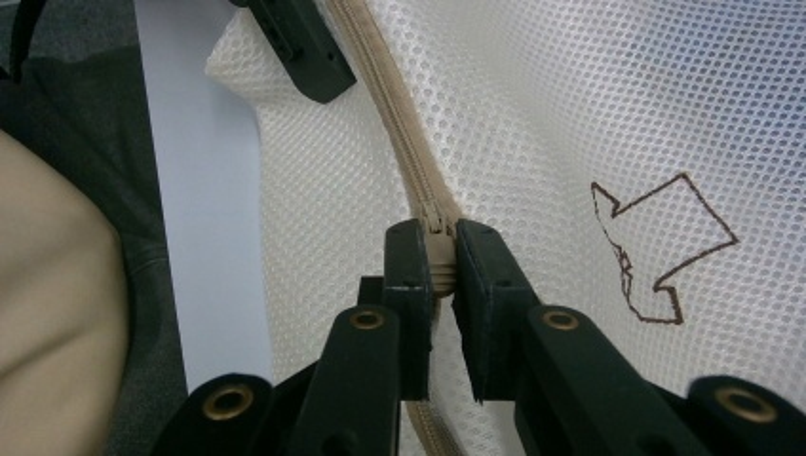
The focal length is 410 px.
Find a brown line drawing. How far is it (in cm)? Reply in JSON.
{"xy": [622, 257], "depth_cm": 16.6}
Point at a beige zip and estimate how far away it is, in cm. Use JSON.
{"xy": [438, 209], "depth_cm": 10.6}
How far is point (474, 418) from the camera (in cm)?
9.1
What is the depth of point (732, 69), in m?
0.175
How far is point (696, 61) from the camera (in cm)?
17.9
